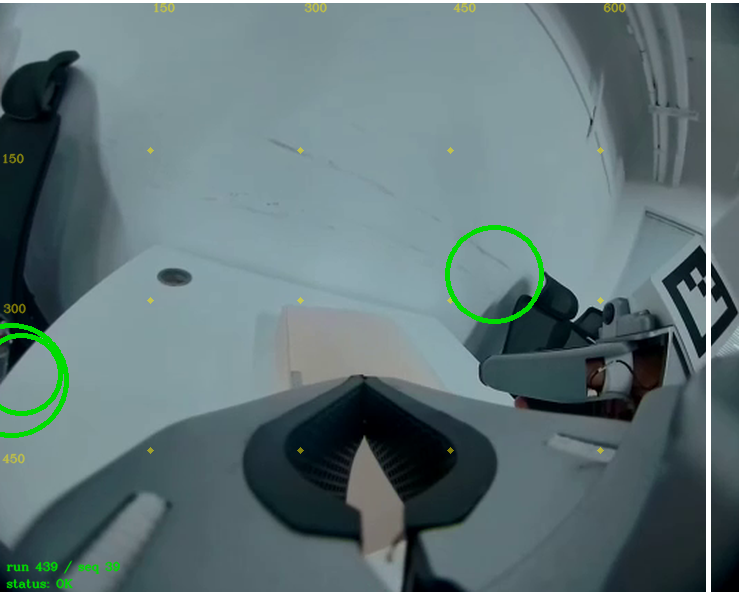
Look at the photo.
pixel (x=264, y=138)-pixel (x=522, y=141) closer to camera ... pixel (x=264, y=138)
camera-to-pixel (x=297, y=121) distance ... 35 cm
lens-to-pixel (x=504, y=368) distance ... 13 cm
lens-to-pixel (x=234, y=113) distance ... 29 cm
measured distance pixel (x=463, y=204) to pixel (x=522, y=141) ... 38 cm
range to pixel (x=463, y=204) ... 60 cm
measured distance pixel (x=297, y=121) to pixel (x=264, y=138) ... 8 cm
